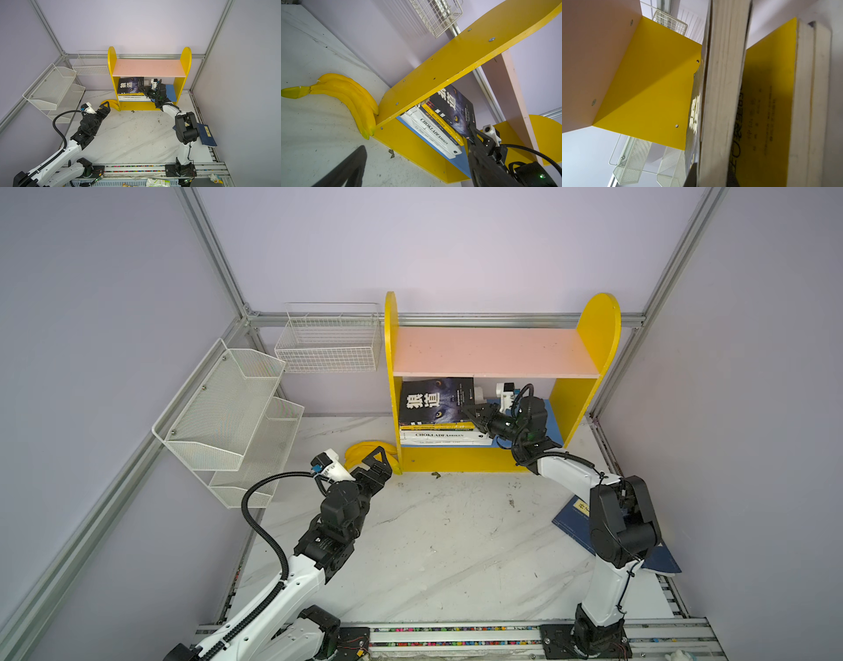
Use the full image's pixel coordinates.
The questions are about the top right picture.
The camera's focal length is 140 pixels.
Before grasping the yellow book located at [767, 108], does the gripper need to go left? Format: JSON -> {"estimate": false}
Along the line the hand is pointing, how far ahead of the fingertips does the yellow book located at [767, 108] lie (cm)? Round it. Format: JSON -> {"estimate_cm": 3}
